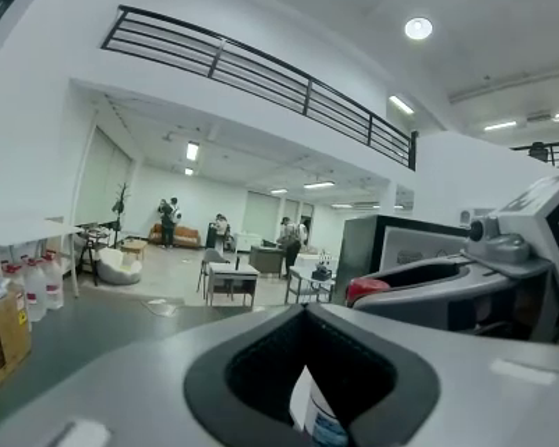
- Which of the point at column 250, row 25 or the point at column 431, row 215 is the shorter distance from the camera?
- the point at column 250, row 25
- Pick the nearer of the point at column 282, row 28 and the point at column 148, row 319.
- the point at column 148, row 319
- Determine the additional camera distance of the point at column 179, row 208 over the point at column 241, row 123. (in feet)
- ~13.0 feet
